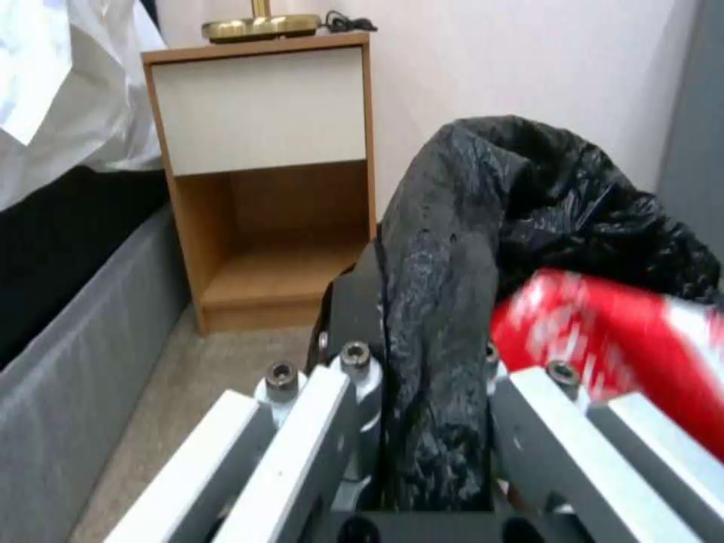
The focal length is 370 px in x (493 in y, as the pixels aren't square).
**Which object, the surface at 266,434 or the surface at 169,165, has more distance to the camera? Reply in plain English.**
Seen from the camera, of the surface at 266,434 and the surface at 169,165 the further one is the surface at 169,165.

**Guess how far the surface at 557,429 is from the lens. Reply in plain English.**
In camera coordinates, the surface at 557,429 has a depth of 2.8 inches.

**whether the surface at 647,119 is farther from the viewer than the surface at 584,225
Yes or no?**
Yes

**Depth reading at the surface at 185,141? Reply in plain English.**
From the viewpoint of this photo, the surface at 185,141 is 26.8 inches away.

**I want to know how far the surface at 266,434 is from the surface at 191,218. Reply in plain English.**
The segment joining the surface at 266,434 and the surface at 191,218 has a length of 30.2 inches.

